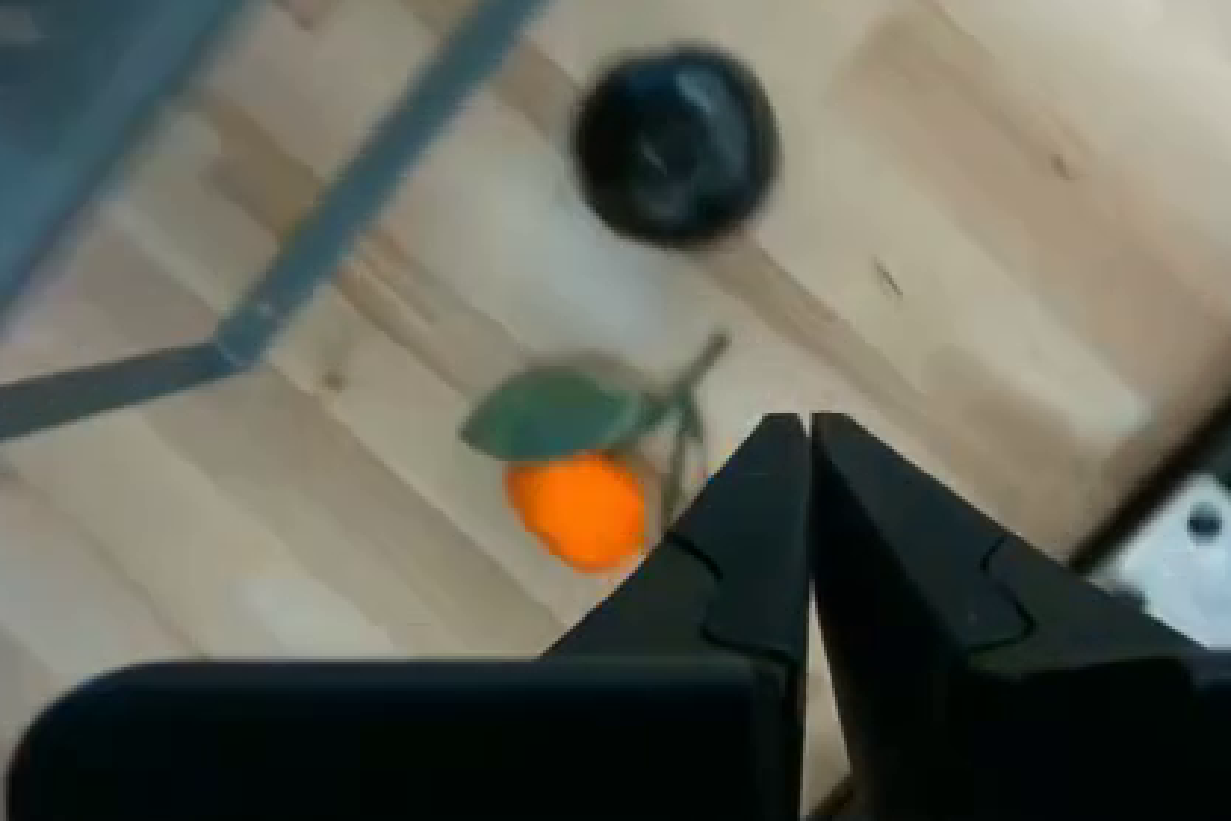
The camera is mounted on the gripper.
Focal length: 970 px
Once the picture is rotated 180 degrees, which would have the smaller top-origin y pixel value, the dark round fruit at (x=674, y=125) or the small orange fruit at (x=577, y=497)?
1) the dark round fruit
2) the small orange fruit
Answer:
2) the small orange fruit
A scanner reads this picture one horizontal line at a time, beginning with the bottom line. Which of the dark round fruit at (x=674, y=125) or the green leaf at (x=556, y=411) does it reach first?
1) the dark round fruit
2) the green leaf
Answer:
2) the green leaf
